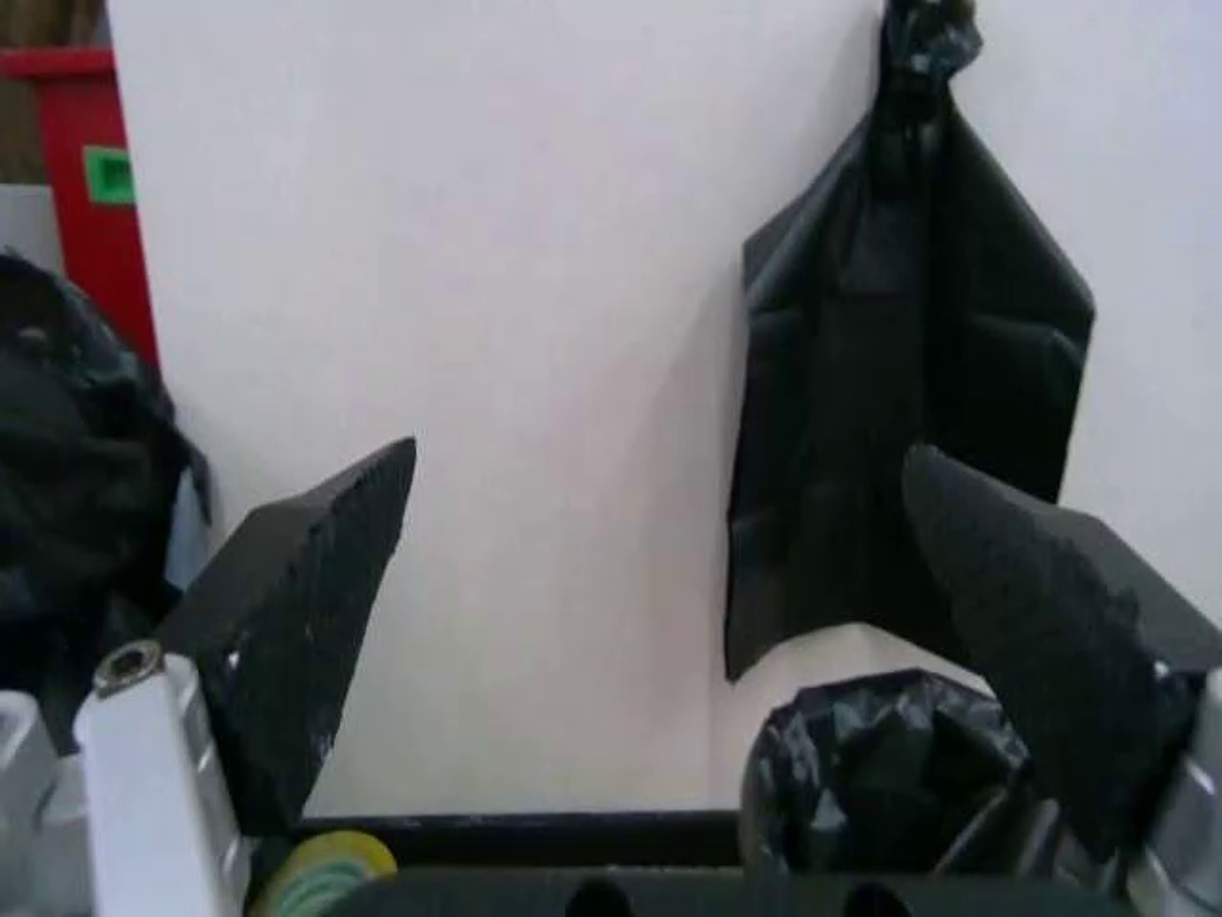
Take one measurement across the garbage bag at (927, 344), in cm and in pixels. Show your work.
Real size ≈ 25.2 cm
Edge pixels: (750, 334), (1085, 354)
Size in pixels = √((1085 − 750)² + (354 − 334)²) = 336 px
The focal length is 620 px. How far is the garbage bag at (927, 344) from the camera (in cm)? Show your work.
Distance = focal length × real size / size in pixels = 620 × 25.2 / 336 = 46.5 cm
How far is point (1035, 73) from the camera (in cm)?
48.2
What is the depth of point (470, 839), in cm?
62.5
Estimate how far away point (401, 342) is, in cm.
50.4
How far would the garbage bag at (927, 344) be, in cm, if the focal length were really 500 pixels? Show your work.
Distance = focal length × real size / size in pixels = 500 × 25.2 / 336 = 37.5 cm
